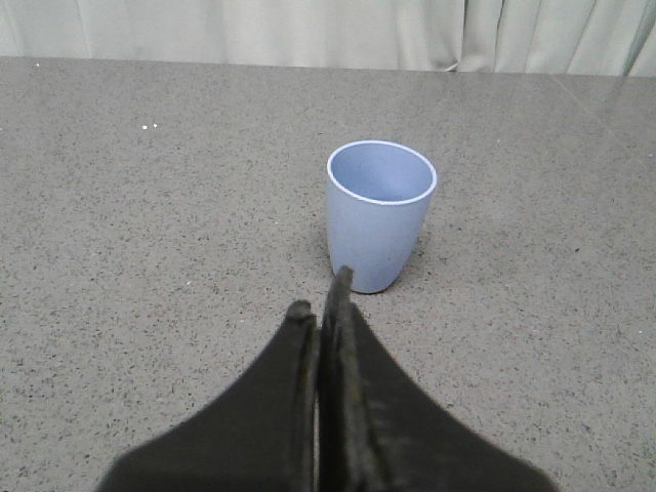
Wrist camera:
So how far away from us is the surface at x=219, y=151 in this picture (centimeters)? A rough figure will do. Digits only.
55
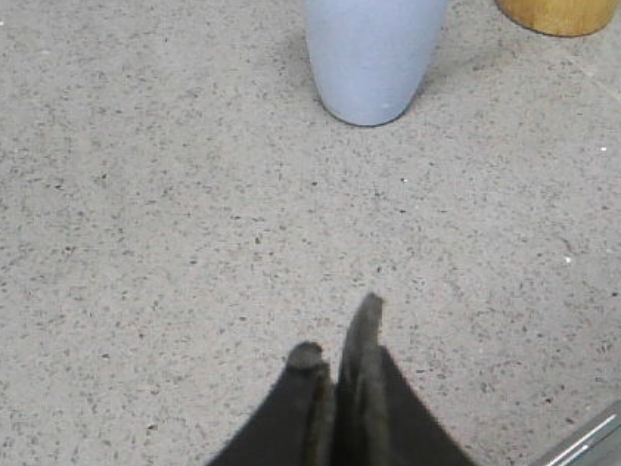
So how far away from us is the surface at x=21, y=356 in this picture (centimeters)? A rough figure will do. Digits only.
33
